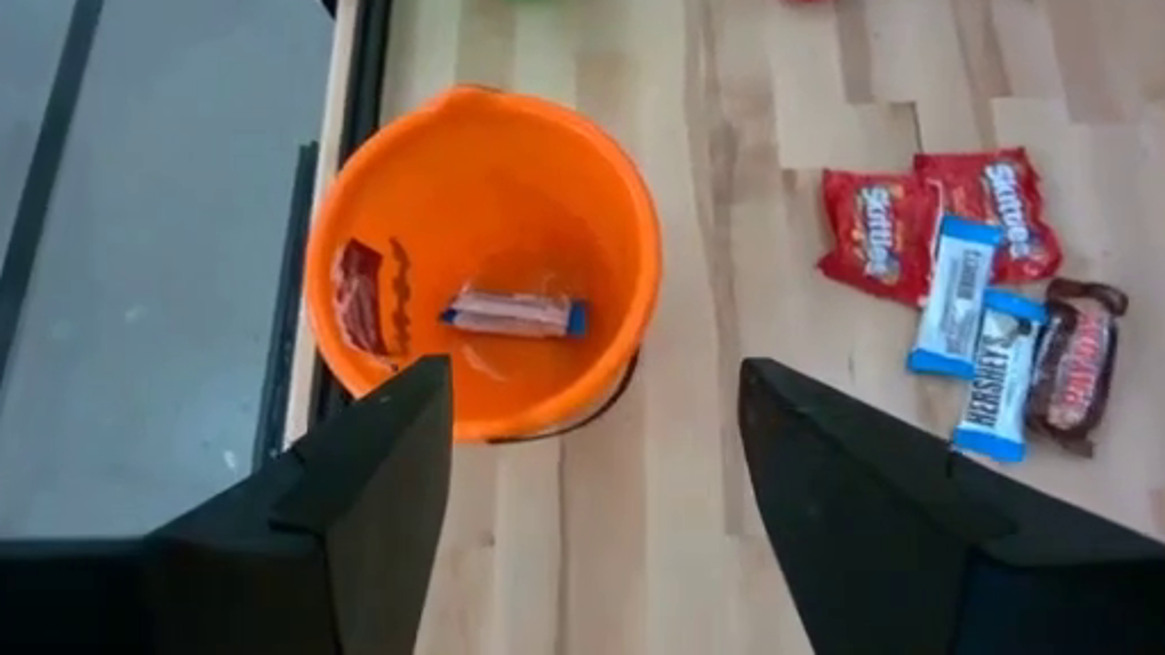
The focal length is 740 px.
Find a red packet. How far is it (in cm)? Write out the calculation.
Position in the image: (988, 183)
Edge pixels: (964, 153), (1050, 274)
Span in the image = √((1050 - 964)² + (274 - 153)²) = 148 px
Real span ≈ 8.5 cm
Distance from the camera = focal length × real span / span in the image = 740 × 8.5 / 148 = 42.5 cm
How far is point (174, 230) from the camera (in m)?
1.523
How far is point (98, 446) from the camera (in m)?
1.405
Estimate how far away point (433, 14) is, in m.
0.548
